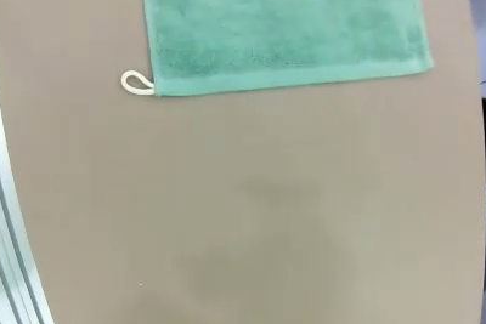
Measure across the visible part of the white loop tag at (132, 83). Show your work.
True size: about 3.0 cm
Edges: (120, 83), (152, 83)
Apparent size = 152 - 120 = 32 px
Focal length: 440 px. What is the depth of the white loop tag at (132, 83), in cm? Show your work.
Distance from the camera = focal length * true size / apparent size = 440 * 3.0 / 32 = 41.2 cm
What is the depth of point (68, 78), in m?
0.368
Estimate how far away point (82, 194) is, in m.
0.395
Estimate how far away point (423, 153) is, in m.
0.531
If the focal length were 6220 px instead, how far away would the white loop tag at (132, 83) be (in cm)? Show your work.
Distance from the camera = focal length * true size / apparent size = 6220 * 3.0 / 32 = 583.1 cm
